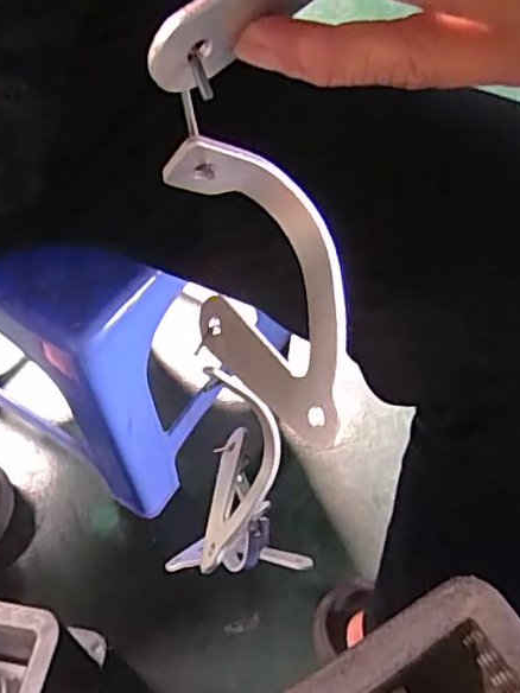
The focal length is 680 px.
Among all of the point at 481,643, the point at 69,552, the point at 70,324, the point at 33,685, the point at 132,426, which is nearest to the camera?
the point at 481,643

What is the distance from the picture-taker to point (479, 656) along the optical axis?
0.847 ft

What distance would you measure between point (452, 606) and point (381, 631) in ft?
0.09

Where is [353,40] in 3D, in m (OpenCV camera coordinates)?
(0.019, -0.063, 0.138)

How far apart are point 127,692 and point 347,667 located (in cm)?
39.7

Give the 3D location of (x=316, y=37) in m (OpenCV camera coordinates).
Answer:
(0.012, -0.064, 0.140)

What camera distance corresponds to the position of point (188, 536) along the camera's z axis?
655 mm

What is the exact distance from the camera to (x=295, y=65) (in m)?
0.14

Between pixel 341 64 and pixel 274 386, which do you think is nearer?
pixel 341 64

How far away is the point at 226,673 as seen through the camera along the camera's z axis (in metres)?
0.57

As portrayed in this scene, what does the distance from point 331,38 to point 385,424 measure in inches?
22.47

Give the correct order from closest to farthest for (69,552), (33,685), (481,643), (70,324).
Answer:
(481,643) < (33,685) < (70,324) < (69,552)

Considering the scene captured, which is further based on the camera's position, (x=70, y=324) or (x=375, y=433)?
(x=375, y=433)

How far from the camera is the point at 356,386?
70.9 cm

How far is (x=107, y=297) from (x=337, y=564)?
32.6 centimetres

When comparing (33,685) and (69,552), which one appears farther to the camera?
(69,552)

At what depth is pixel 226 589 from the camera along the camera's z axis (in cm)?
61.4

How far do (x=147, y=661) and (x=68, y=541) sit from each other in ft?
0.44

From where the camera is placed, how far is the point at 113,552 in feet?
2.08

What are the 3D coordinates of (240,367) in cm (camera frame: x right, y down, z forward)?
(-0.7, 0.7, 23.0)

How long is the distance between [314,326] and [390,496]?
496 mm

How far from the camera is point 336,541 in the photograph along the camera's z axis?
62.9cm

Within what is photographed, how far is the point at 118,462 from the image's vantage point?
0.57 meters
